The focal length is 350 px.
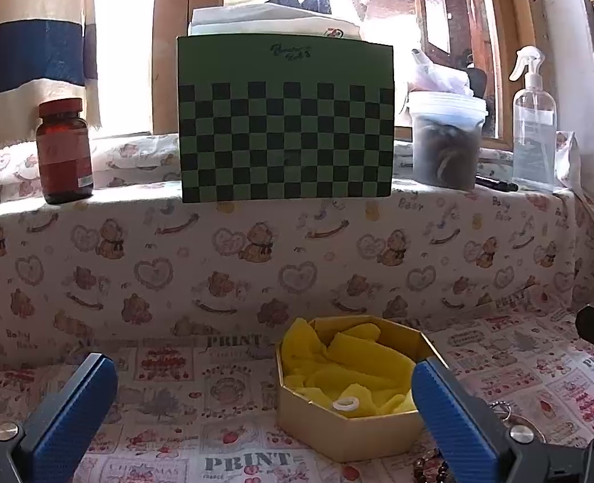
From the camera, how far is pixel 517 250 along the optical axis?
37.8 cm

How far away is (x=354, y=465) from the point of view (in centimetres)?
18.4

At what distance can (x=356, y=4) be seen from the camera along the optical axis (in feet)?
3.248

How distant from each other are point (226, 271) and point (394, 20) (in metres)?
1.118

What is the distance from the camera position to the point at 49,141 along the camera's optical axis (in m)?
0.259

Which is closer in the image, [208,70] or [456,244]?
[208,70]

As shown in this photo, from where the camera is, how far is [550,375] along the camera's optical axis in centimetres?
24.7

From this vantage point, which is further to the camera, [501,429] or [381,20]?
[381,20]

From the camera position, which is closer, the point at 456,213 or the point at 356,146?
the point at 356,146

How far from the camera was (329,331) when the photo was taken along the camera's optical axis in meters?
0.287

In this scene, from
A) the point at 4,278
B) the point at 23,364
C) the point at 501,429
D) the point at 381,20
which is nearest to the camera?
the point at 501,429

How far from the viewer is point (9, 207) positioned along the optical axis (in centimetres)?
27.6

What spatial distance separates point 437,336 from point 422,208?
128 mm

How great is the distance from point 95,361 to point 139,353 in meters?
0.226

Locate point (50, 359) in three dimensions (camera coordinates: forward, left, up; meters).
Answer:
(0.295, 0.267, -0.128)

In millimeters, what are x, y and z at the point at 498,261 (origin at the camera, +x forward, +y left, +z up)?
(375, -246, -22)

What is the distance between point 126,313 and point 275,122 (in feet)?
0.727

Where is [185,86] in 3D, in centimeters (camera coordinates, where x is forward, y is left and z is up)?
(23.2, 8.0, 11.7)

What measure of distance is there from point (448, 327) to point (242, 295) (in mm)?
217

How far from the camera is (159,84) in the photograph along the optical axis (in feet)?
1.274

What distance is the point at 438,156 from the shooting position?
357 millimetres

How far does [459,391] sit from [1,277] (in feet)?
1.269

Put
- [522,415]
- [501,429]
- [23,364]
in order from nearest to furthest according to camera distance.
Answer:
[501,429] < [522,415] < [23,364]
